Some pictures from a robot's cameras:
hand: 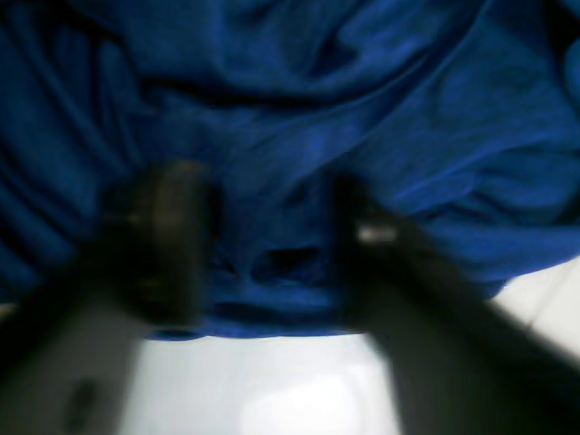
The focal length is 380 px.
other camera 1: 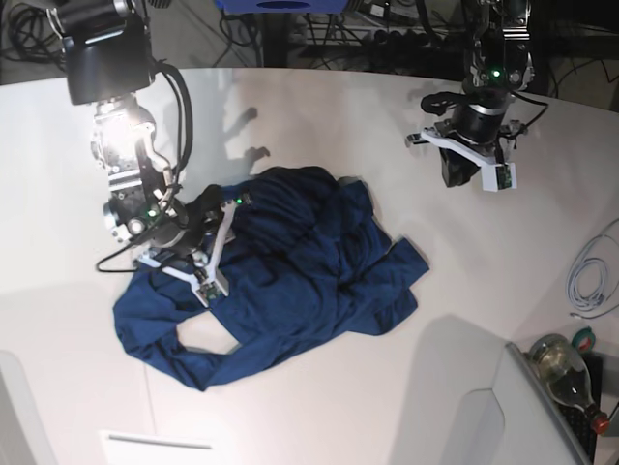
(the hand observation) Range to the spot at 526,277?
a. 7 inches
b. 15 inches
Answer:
a
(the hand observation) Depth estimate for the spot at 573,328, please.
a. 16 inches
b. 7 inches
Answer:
b
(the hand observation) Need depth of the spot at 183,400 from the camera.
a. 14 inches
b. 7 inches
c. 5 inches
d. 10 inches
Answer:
b
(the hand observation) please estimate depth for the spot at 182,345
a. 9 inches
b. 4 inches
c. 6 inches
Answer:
c
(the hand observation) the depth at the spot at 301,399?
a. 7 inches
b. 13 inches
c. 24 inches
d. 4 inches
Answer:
a
